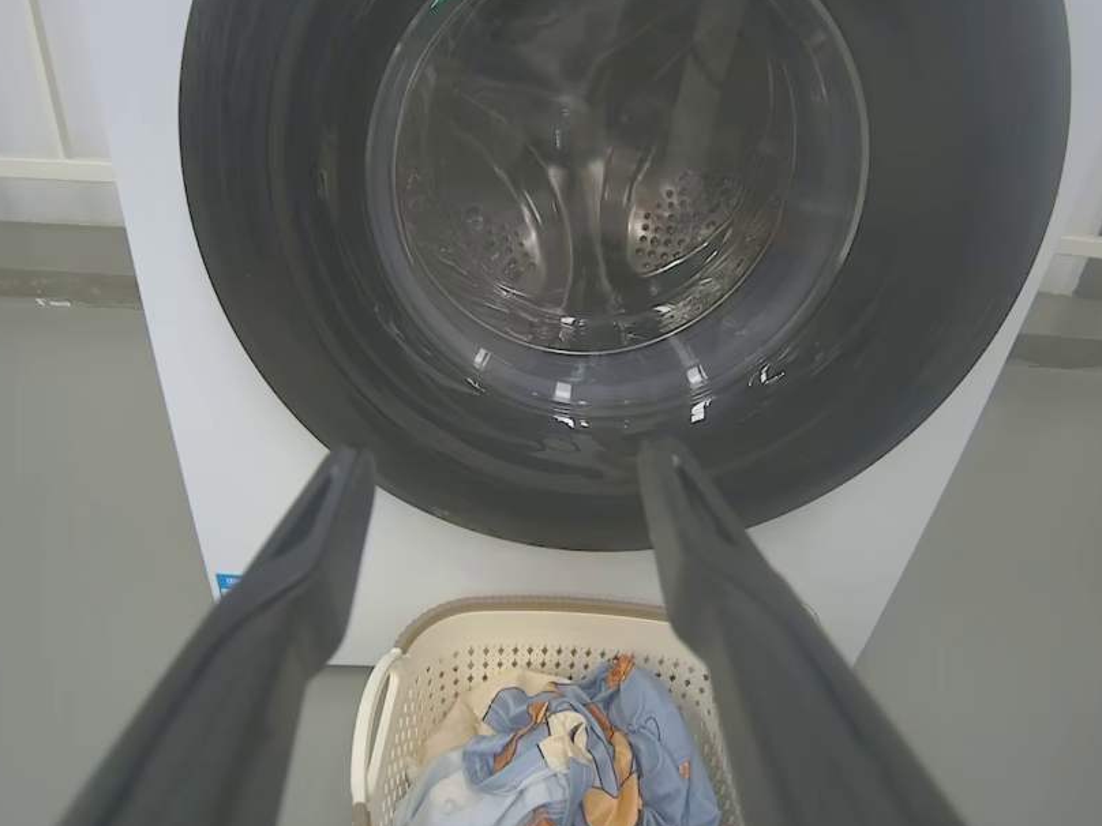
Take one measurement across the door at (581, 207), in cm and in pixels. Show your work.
Real size ≈ 45.9 cm
Edges: (188, 207), (1052, 207)
Size in the image = 1052 - 188 = 864 px
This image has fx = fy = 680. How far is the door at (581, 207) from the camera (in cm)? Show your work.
Distance = focal length × real size / size in the image = 680 × 45.9 / 864 = 36.1 cm
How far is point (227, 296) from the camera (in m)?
0.390
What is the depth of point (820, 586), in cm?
55.0
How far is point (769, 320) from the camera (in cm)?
45.2
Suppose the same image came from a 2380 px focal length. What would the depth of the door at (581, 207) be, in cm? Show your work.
Distance = focal length × real size / size in the image = 2380 × 45.9 / 864 = 126.4 cm
